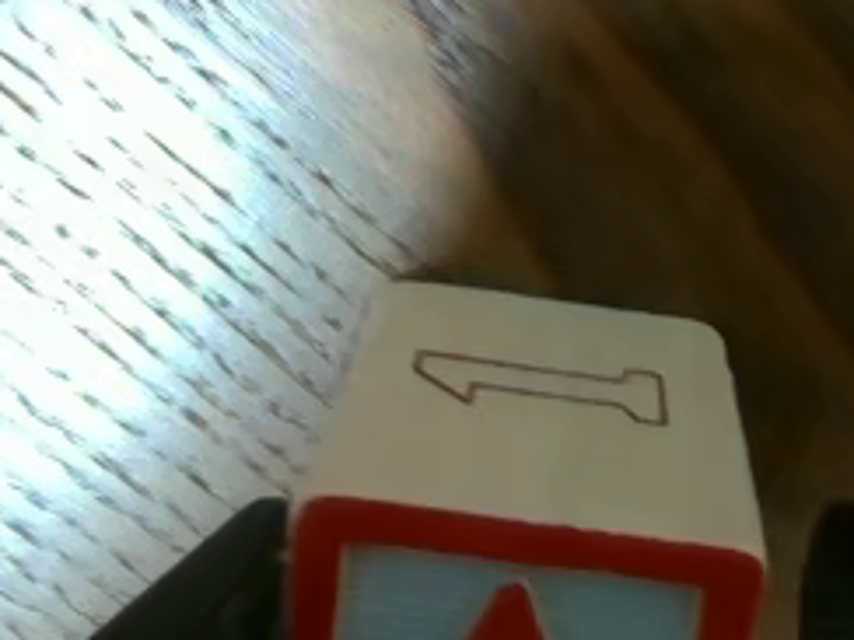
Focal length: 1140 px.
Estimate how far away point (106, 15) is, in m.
0.091
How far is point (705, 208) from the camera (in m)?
0.095
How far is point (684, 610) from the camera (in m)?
0.073
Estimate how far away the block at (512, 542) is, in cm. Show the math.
Real size ≈ 3.0 cm
Opposite edges: (291, 531), (760, 555)
Apparent size = √((760 - 291)² + (555 - 531)²) = 470 px
Distance from the camera = focal length × real size / apparent size = 1140 × 3.0 / 470 = 7.3 cm
